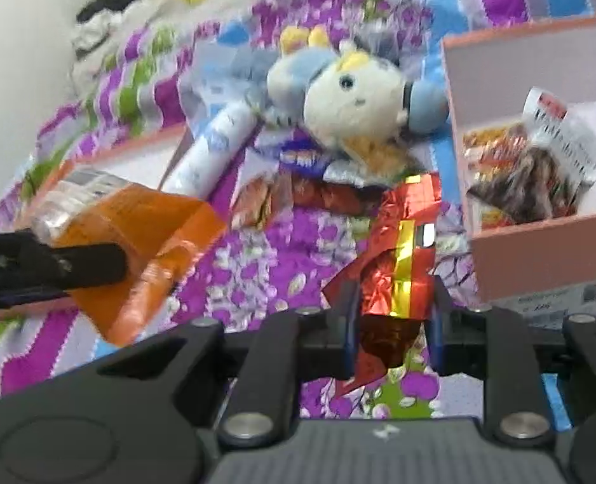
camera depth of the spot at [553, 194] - 0.362 metres
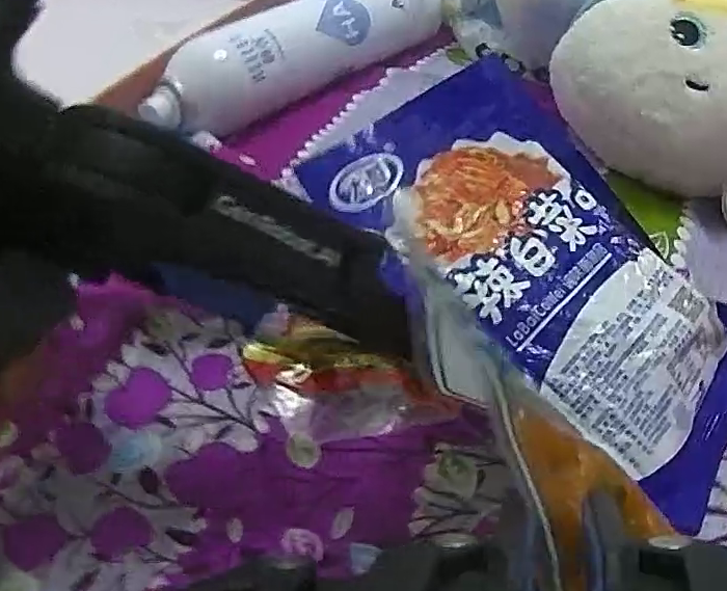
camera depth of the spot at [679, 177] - 0.361 metres
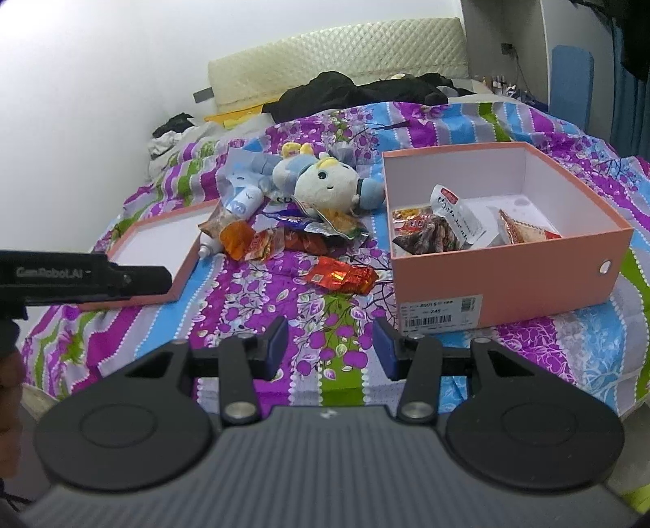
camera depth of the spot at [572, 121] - 1.216 metres
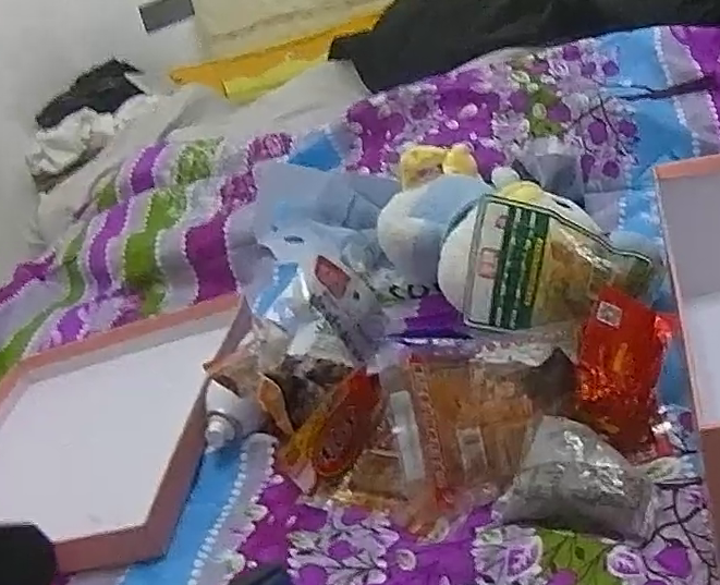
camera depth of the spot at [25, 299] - 1.101 metres
